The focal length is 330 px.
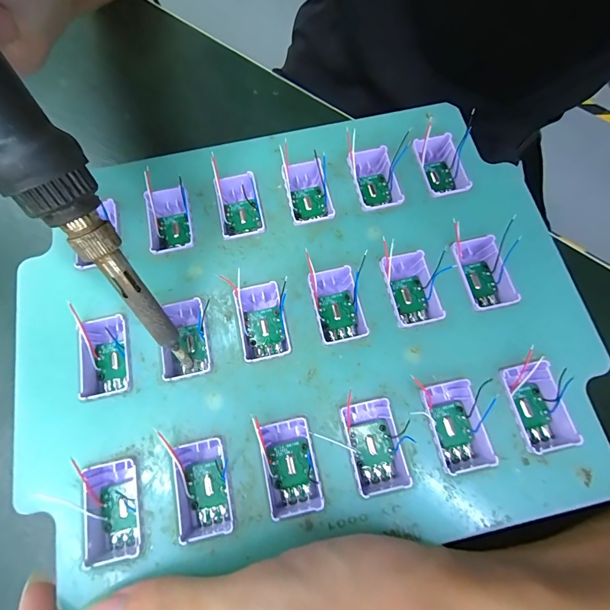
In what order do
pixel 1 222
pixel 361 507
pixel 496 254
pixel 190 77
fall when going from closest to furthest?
1. pixel 361 507
2. pixel 496 254
3. pixel 1 222
4. pixel 190 77

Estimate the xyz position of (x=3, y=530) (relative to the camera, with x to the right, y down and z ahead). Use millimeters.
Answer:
(-132, 98, 145)

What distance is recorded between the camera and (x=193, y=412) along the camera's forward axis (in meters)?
0.126

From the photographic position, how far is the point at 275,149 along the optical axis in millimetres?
155

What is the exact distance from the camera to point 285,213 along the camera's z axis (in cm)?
14.8

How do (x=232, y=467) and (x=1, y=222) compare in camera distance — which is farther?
(x=1, y=222)

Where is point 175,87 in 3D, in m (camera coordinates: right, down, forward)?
(-0.084, -0.141, 0.207)

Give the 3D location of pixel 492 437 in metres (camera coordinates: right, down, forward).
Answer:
(0.069, 0.048, 0.122)

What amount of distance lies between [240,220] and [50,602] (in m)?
0.155

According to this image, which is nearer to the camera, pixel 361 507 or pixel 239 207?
pixel 361 507

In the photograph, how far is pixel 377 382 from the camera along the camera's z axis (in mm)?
127

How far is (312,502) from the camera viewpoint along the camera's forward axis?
0.404 feet

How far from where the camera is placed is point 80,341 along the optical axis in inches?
5.21

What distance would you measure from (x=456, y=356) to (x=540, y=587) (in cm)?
6.9

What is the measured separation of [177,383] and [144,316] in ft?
0.099

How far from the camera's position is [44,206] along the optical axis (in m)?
0.085

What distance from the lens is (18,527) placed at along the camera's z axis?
0.145m

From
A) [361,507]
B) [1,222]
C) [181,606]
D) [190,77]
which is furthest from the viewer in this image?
[190,77]

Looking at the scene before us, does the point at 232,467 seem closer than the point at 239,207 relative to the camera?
Yes

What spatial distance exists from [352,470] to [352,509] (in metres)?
0.012

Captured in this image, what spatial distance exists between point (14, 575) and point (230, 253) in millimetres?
162

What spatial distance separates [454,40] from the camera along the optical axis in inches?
11.28

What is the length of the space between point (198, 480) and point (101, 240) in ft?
0.307
